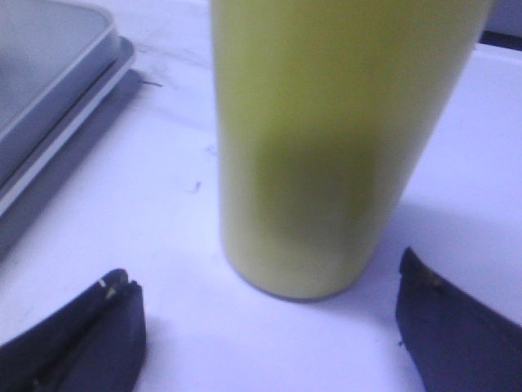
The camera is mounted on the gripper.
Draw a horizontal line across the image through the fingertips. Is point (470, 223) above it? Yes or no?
Yes.

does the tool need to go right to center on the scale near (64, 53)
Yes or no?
No.

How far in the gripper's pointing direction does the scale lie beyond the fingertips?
About 3.6in.

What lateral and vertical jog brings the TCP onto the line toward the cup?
Right: 0.5in, up: 2.4in.

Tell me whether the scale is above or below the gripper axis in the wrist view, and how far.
Up: 2.5in.

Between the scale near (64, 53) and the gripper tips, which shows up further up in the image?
The scale near (64, 53).

